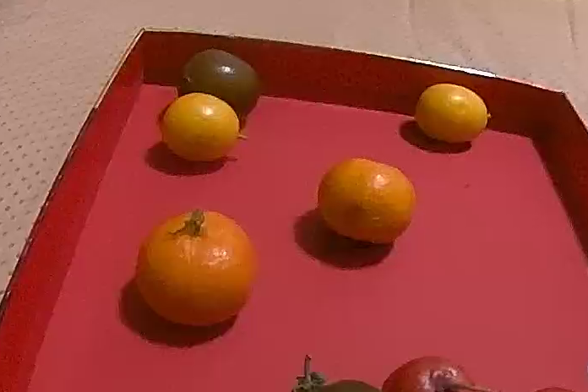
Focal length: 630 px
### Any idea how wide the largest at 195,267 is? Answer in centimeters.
4.0 centimetres

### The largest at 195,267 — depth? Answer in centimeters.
19.9 centimetres

